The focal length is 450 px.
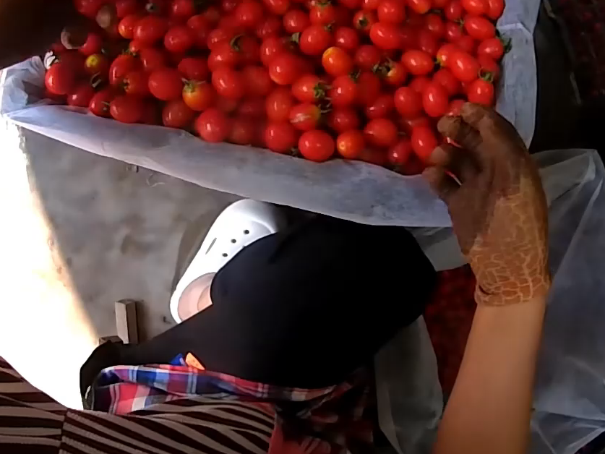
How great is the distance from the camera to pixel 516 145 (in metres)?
0.269

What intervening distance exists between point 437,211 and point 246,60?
0.681 ft

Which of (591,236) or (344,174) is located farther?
(591,236)

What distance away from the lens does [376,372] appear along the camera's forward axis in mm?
516

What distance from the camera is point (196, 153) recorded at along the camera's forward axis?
0.343 m

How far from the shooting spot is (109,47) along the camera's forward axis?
0.349 meters

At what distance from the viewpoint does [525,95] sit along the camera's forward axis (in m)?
0.370

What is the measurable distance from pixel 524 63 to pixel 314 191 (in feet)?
0.785

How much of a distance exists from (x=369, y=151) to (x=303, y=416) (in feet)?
0.871

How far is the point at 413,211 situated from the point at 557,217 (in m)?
0.334

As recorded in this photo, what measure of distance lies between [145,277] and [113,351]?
0.870ft

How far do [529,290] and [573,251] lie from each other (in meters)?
0.380

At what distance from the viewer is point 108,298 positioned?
2.307 ft

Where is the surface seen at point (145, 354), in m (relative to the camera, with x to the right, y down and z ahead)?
(-0.172, 0.147, 0.464)

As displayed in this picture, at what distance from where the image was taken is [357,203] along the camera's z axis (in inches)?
14.59

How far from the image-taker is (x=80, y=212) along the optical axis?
0.685 metres

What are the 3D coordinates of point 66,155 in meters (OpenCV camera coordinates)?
(-0.398, -0.115, 0.669)

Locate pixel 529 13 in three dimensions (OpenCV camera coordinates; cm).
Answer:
(23.2, -19.9, 36.0)

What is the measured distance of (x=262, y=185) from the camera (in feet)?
1.164
